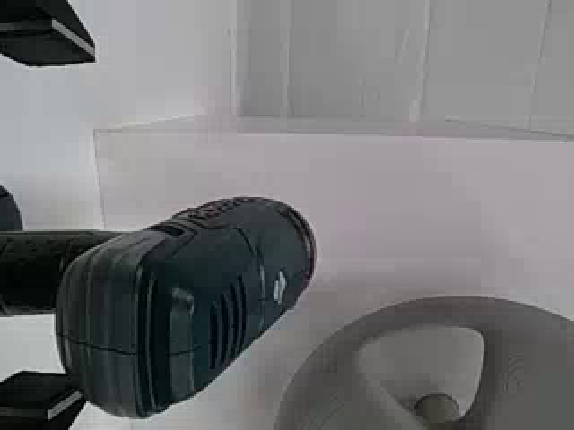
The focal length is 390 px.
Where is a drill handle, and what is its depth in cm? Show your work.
Location: (31, 273)
Edges: (38, 232), (40, 313)
Apparent size = √((40 - 38)² + (313 - 232)²) = 81 px
True size ≈ 2.7 cm
Depth = focal length · true size / apparent size = 390 · 2.7 / 81 = 13.0 cm
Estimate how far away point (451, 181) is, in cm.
29.7
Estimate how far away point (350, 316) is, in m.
0.335
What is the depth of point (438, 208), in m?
0.304
